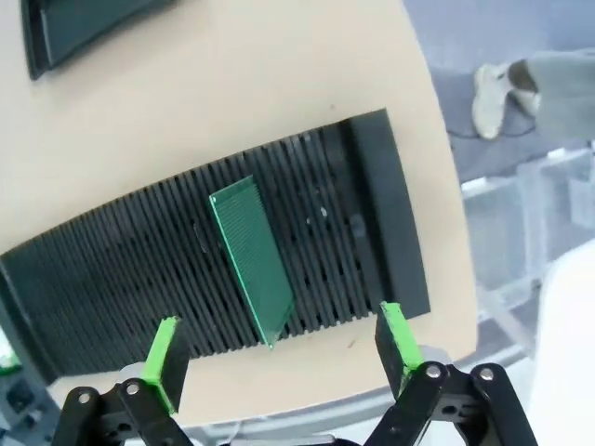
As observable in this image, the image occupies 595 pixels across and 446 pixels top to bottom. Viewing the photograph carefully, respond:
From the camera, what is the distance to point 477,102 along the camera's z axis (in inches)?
40.04

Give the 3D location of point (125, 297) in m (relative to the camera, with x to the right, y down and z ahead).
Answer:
(-0.172, 0.067, 0.299)

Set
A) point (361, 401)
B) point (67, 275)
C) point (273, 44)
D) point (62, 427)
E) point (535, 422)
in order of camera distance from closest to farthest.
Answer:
point (62, 427) → point (273, 44) → point (67, 275) → point (535, 422) → point (361, 401)

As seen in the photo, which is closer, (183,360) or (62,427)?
(62,427)

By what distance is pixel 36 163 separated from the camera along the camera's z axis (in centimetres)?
28.5

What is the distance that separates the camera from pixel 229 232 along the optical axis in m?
0.216

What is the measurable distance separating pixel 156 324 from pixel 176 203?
0.413ft

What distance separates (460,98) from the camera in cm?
105.3

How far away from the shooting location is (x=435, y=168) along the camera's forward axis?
292mm

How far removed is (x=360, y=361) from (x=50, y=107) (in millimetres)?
433

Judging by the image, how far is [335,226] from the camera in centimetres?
27.9

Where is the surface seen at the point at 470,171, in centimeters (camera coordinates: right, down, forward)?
(63.3, -21.7, 111.6)

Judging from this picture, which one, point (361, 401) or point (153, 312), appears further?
point (361, 401)

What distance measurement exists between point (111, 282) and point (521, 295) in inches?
59.65

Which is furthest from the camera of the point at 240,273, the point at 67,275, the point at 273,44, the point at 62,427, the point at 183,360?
the point at 67,275

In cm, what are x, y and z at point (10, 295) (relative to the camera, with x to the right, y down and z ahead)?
(-34.4, 7.7, 29.1)

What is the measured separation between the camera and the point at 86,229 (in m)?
0.281

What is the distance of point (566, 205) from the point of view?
1.131 metres

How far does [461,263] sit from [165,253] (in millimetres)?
287

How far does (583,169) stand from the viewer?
3.555ft

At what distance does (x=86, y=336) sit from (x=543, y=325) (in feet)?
1.839

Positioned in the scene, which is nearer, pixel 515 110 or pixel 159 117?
pixel 159 117

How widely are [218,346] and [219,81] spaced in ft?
0.816
